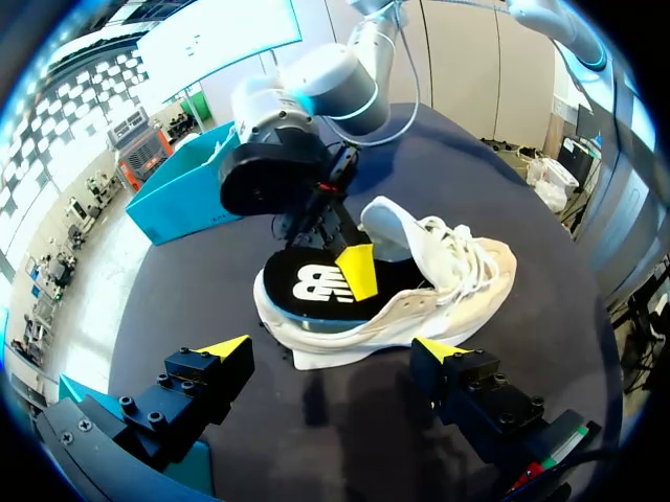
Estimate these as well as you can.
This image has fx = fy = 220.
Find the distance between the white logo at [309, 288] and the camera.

It's roughly 15.2 cm from the lens.

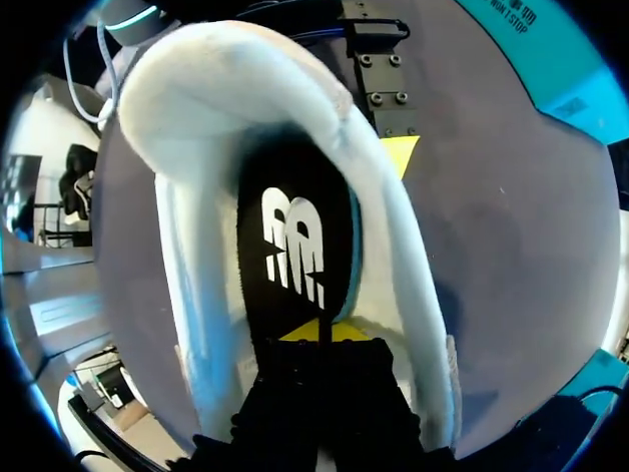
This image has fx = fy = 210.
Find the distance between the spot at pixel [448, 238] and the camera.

It's roughly 12.0 cm from the lens.

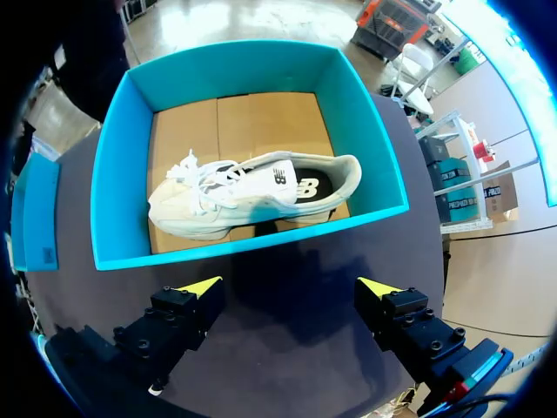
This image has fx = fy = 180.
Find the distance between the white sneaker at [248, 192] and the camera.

It's roughly 18.9 cm from the lens.

